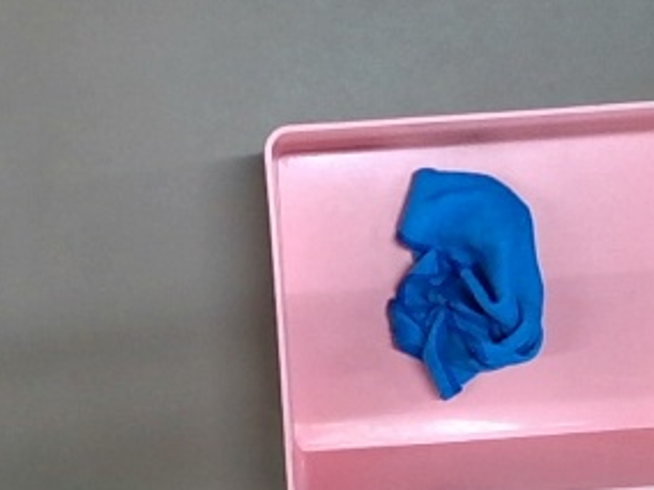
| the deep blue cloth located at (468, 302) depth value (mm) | 599 |
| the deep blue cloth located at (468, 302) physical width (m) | 0.093 |
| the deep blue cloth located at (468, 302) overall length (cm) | 14.3 |
